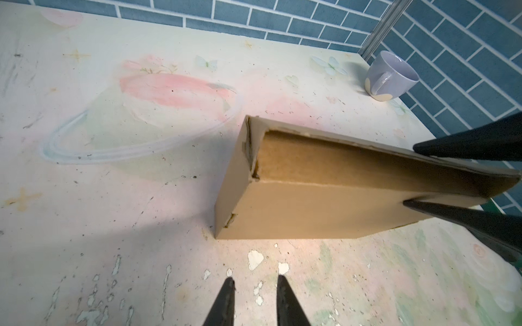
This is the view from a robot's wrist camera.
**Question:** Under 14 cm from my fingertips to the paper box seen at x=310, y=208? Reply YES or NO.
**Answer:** YES.

